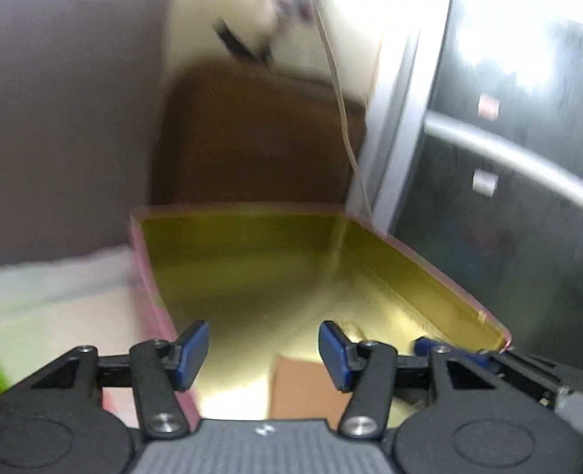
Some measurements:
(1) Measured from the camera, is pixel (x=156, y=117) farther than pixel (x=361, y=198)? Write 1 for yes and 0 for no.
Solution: 0
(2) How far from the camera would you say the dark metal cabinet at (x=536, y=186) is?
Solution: 15.3 in
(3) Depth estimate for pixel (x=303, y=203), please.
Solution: 22.5 in
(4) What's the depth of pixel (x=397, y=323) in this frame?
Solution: 15.5 in
